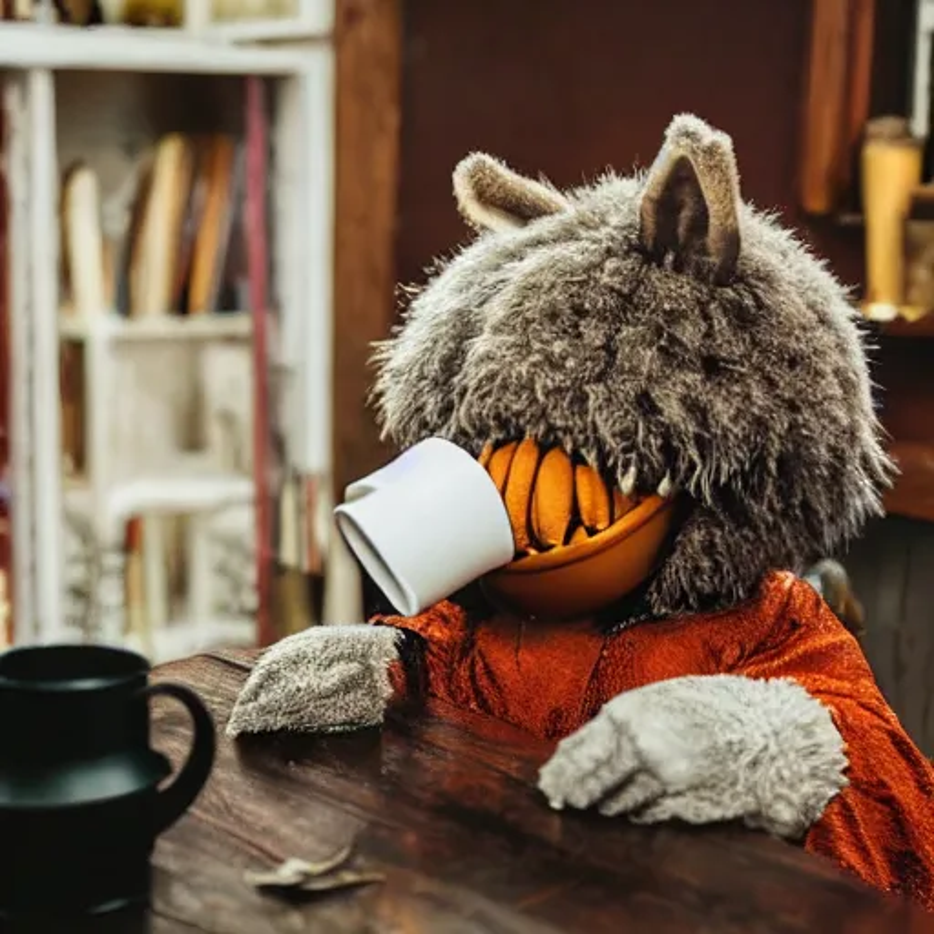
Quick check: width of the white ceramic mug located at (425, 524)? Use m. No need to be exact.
0.08 metres
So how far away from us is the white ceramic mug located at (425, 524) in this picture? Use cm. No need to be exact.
129 centimetres
